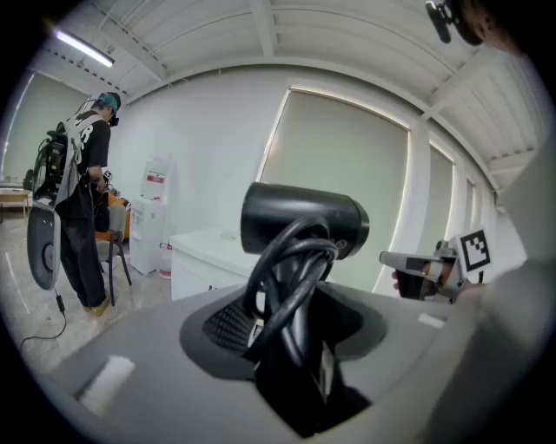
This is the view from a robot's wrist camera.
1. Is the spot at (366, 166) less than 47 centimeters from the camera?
no
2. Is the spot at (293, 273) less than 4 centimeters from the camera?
no
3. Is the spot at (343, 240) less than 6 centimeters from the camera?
no
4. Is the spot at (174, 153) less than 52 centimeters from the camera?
no
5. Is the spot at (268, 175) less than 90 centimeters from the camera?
no
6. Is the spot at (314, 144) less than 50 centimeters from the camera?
no
